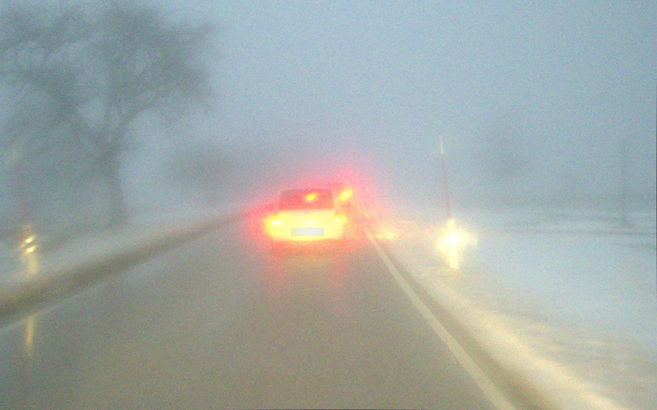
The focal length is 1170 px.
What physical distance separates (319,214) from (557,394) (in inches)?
612

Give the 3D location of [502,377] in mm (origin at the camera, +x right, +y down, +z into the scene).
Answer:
(1407, 1400, 9374)

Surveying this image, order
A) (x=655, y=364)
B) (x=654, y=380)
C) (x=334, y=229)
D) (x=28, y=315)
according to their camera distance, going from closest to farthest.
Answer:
(x=654, y=380) → (x=655, y=364) → (x=28, y=315) → (x=334, y=229)

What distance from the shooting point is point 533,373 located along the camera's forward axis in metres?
9.71

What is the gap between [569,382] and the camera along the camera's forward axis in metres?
9.20

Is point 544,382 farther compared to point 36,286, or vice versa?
point 36,286

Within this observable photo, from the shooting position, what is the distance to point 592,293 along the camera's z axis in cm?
1628

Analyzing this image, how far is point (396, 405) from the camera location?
26.8ft

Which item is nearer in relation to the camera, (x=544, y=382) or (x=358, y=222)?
(x=544, y=382)

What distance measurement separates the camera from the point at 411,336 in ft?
38.4

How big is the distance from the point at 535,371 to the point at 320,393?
223 cm

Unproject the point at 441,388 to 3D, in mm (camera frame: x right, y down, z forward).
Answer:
(865, 1401, 8786)

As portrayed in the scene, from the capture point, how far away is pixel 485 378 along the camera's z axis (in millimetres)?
9415

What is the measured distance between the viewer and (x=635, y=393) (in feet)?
27.3

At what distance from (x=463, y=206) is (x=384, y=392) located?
10541mm

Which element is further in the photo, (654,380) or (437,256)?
(437,256)

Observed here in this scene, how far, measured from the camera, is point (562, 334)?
11.6m

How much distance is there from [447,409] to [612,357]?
2784mm

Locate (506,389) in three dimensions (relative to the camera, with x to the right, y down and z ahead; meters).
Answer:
(1.36, 1.42, 8.87)

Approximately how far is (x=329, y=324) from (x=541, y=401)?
4.73 metres

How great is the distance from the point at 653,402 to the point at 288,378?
112 inches

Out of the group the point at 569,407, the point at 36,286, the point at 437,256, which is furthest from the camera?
the point at 437,256

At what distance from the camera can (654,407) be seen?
25.7 ft
